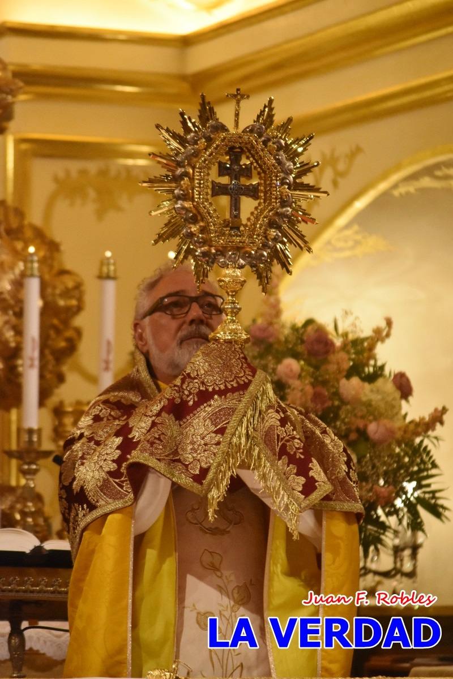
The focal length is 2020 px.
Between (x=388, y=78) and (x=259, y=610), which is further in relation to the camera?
(x=388, y=78)

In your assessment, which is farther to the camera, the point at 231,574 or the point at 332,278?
the point at 332,278

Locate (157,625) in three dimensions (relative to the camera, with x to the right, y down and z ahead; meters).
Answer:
(-0.17, 0.69, 4.86)

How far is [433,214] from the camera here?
7.23 m

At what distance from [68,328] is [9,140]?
2.75 ft

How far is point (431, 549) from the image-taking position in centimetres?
700

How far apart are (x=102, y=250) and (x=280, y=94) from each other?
1.11 m

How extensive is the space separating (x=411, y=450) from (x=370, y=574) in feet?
4.04

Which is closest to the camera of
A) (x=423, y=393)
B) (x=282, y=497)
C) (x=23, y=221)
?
(x=282, y=497)

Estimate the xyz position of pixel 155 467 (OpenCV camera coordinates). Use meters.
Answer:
(-0.16, 0.29, 4.51)

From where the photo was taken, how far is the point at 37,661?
7.21 m

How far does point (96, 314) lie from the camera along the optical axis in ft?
28.9

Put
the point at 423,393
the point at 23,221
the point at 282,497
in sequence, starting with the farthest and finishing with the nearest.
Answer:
the point at 23,221 → the point at 423,393 → the point at 282,497

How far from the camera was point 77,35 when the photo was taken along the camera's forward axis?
28.3ft

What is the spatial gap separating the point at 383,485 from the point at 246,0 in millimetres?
3221

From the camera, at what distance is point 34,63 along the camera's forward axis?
28.3 ft

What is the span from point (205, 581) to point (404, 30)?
9.59ft

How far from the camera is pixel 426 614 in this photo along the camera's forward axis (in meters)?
5.63

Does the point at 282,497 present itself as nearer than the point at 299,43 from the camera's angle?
Yes

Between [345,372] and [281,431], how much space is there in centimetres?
156

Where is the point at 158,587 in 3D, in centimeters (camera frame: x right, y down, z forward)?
(-17, 60, 492)

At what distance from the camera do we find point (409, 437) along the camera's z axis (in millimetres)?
5995

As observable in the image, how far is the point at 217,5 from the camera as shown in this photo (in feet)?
29.1
